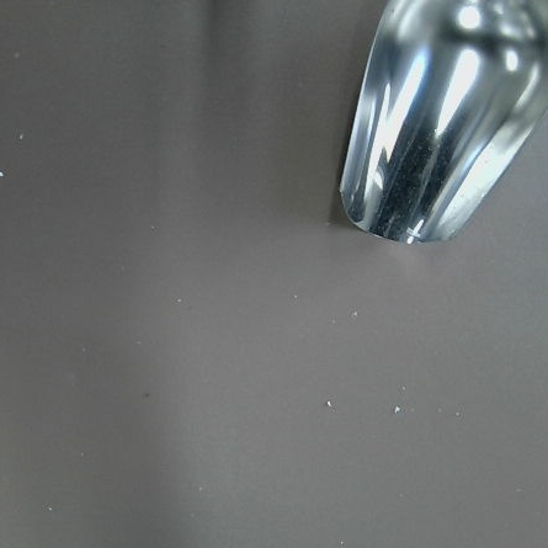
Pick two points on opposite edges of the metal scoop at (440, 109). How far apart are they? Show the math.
Physical size: about 9.0 cm
Edge pixels: (361, 90), (530, 132)
Apparent size = sqrt((530 - 361)^2 + (132 - 90)^2) = 174 px
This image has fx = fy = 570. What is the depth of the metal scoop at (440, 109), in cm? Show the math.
Depth = focal length * physical size / apparent size = 570 * 9.0 / 174 = 29.5 cm
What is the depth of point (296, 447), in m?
0.337
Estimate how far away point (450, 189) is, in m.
0.301
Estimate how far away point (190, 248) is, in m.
0.320
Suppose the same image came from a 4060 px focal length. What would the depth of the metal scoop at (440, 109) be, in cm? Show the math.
Depth = focal length * physical size / apparent size = 4060 * 9.0 / 174 = 210.0 cm
